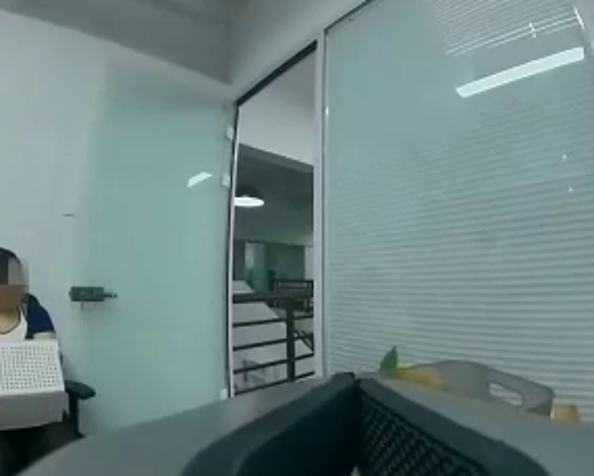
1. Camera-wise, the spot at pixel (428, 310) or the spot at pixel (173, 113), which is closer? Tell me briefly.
Looks like the spot at pixel (428, 310).
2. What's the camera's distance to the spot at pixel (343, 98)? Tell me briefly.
Close to 1.36 m.
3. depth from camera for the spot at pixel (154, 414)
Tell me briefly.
Roughly 1.78 m from the viewpoint.
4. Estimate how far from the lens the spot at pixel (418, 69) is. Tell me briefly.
That's 1.06 m.
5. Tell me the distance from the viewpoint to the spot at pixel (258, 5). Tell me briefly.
The camera is 2.21 m from the spot at pixel (258, 5).
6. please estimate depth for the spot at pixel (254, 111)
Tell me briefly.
It's about 2.62 m away.
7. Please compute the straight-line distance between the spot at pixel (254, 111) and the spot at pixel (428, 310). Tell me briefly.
Estimated: 2.28 m.
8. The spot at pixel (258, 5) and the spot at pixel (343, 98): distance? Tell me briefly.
About 1.61 m, straight-line.
